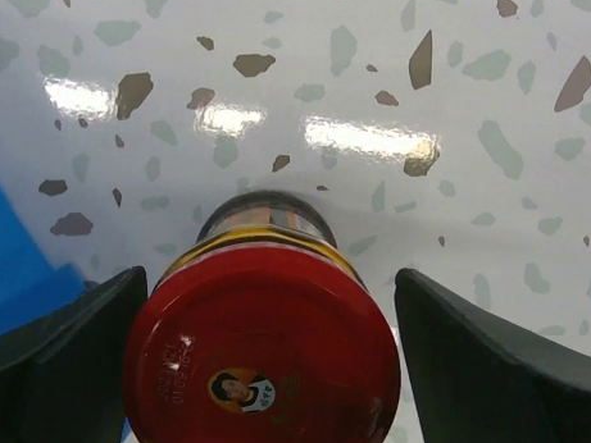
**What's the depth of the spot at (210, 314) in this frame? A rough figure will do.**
111 mm

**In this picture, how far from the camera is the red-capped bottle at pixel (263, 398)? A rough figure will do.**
115 mm

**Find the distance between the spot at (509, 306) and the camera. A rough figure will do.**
258 mm

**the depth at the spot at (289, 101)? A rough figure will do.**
237 mm

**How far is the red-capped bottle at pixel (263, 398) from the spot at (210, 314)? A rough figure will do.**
23 mm

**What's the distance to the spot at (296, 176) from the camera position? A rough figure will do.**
243 mm

